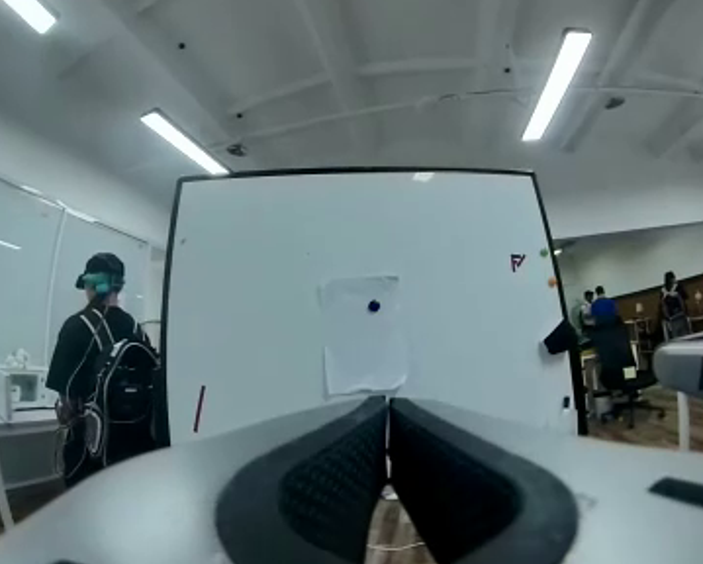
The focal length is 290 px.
**Question:** Give me the depth of the sheet located at (365, 333). In m, please. Use a full sentence.
**Answer:** In camera coordinates, the sheet located at (365, 333) has a depth of 0.81 m.

**Question:** Which is farther away in this picture, the surface at (271, 194) or the surface at (304, 53)? Use a full sentence.
**Answer:** Comparing the surface at (304, 53) and the surface at (271, 194), the more distant object is the surface at (304, 53).

**Question:** Range to the surface at (506, 53) in m? Use a full sentence.
**Answer:** The surface at (506, 53) sits 2.24 m from the camera.

**Question:** Find the distance between the surface at (496, 26) and the camera. In m, please. Use a full sentence.
**Answer:** The camera depth at the surface at (496, 26) is 1.95 m.

**Question:** Tell me the distance from the viewpoint to the surface at (439, 155). In m, please. Use a full sentence.
**Answer:** Relative to the camera, the surface at (439, 155) sits at a depth of 3.99 m.

